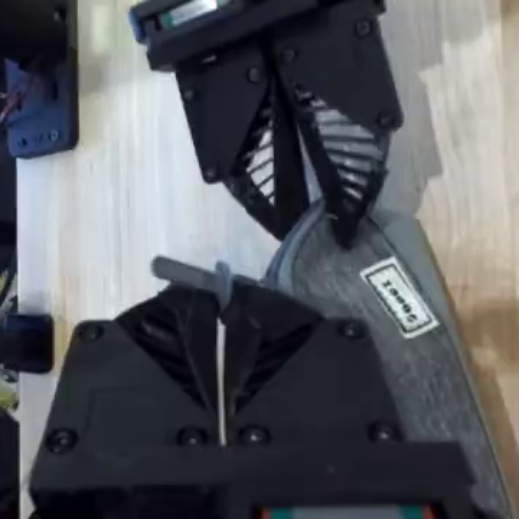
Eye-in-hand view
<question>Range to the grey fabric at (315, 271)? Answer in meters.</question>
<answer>0.235 m</answer>
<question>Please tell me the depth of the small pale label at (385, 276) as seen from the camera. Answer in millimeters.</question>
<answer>238 mm</answer>
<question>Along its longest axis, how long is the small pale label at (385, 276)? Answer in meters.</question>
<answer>0.036 m</answer>
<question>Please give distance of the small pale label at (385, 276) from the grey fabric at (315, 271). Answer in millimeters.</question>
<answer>33 mm</answer>
